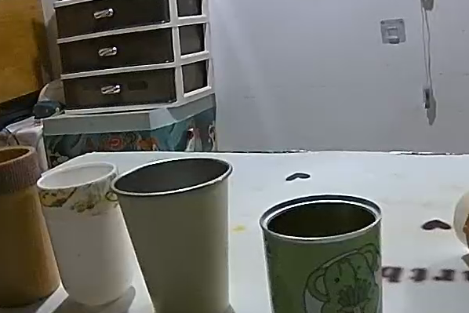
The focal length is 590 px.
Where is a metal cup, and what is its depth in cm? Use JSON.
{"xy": [181, 234], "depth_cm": 36.4}
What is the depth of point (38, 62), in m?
1.537
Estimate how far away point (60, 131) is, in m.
1.293
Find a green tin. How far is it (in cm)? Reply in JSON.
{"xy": [324, 278], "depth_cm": 32.7}
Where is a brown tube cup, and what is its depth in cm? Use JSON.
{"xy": [5, 223], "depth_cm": 41.3}
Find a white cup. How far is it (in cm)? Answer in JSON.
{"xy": [83, 231], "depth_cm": 40.0}
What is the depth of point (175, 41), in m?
1.247
